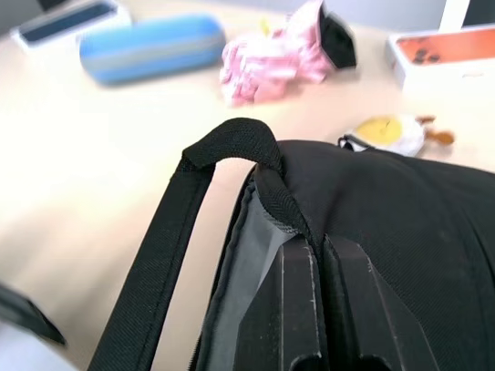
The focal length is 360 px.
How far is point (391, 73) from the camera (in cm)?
44.0
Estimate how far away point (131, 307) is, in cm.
9.7
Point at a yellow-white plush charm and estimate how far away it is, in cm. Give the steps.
Pixel: (397, 133)
Opposite edges: (352, 130), (453, 139)
Size in pixels = √((453 - 352)² + (139 - 130)²) = 101 px
Physical size ≈ 9.7 cm
Depth = focal length · physical size / size in pixels = 360 · 9.7 / 101 = 34.6 cm
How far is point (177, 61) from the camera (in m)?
0.467
